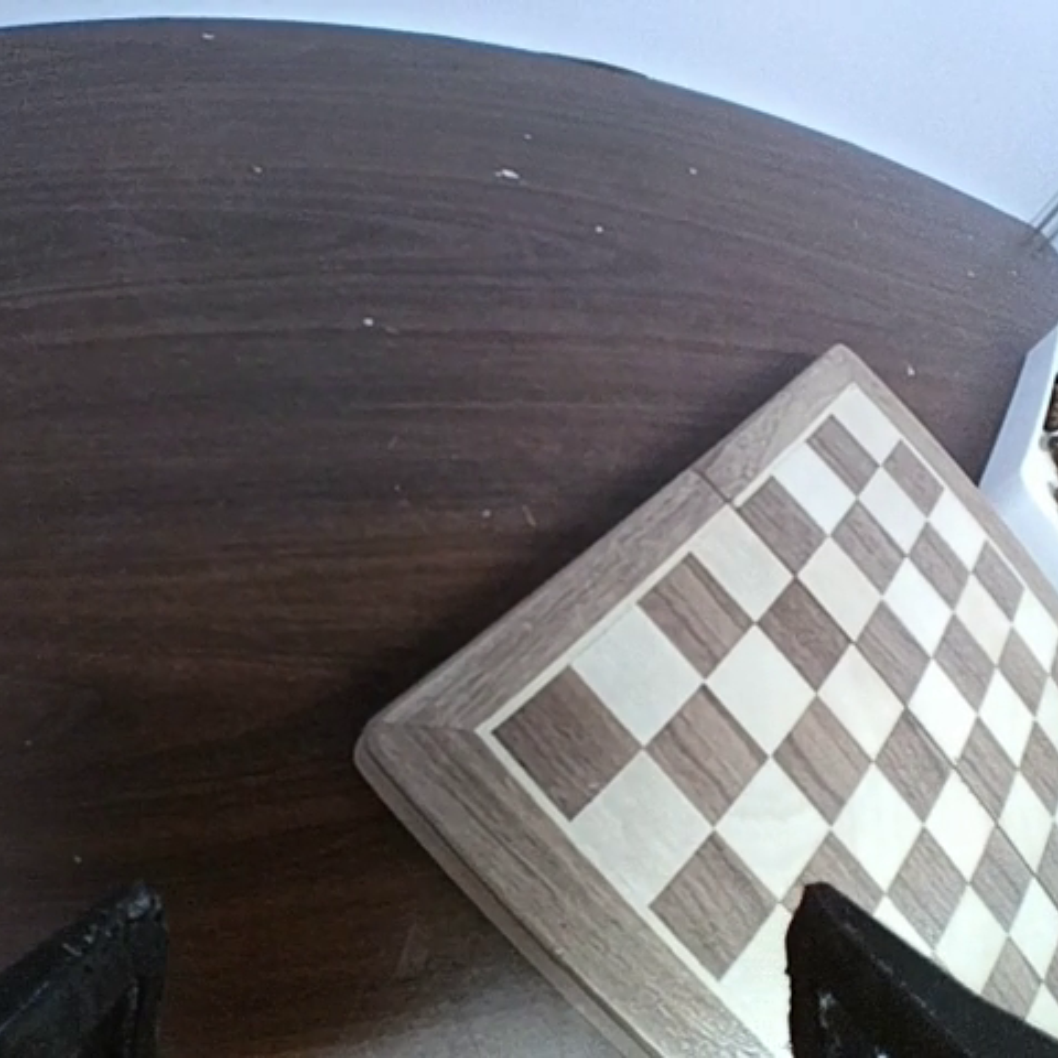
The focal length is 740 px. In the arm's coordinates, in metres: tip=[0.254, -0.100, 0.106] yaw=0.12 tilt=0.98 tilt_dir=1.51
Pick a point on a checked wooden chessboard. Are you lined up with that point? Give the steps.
Checked wooden chessboard: pixel (807, 673)
Spot straight below the gripper: (382, 941)
Error right in the picture ~ 0.125 m
Error up in the picture ~ 0.078 m
Picture right, in the arm's axes = (cos(yaw), sin(yaw)) = (cos(0.12), sin(0.12)) = (0.993, 0.120)
Picture up, in the arm's axes = (-sin(yaw), cos(yaw)) = (-0.120, 0.993)
Move = error right * picture right + error up * picture up = 0.125 * (0.993, 0.120) + 0.078 * (-0.120, 0.993) = (0.115, 0.092) m
Goal = tip + move = (0.254, -0.100) + (0.115, 0.092) = (0.369, -0.008) m
Length of the move = sqrt(0.115**2 + 0.092**2) = 0.147 m
Lined up (within 0.02 m)? 0.147 >= 0.02, so no
